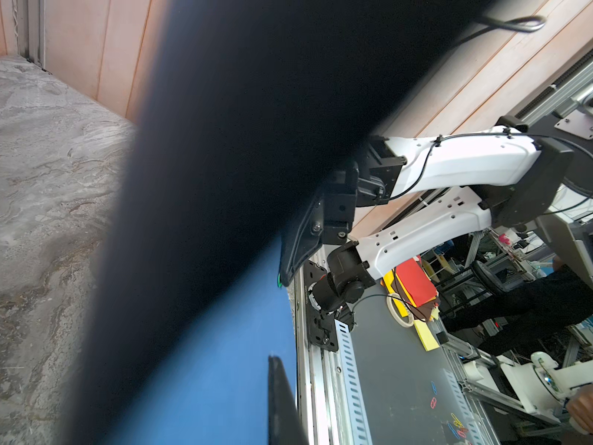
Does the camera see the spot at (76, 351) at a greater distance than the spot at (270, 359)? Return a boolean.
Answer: True
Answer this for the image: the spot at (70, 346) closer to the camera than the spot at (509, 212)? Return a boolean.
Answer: True
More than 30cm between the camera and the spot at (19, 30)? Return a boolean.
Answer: True
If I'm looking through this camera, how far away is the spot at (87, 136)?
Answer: 44.0cm.
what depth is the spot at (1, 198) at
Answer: 28.8cm.
